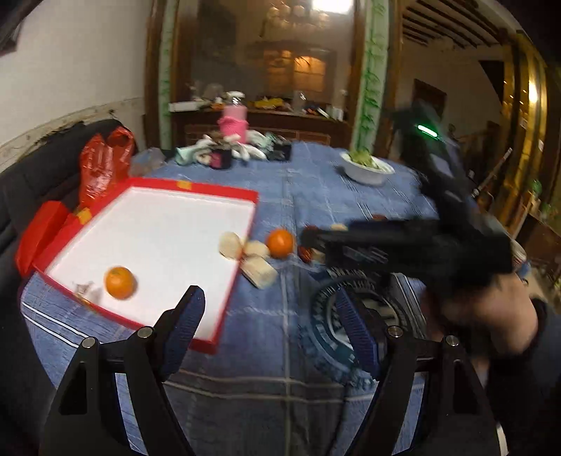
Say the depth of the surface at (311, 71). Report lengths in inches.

Roughly 45.6 inches.

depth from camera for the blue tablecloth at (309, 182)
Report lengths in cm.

Roughly 46.3 centimetres.

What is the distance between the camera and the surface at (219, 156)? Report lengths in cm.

Roughly 47.7 centimetres.

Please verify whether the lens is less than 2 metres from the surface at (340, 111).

Yes.

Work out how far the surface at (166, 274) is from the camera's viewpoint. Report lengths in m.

Roughly 0.215 metres.

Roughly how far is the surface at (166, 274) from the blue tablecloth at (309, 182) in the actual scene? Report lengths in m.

Roughly 0.353 metres.

